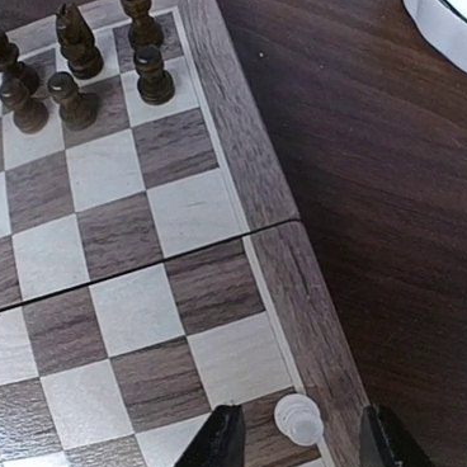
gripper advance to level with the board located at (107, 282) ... 6.0 cm
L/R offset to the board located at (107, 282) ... left by 7.2 cm
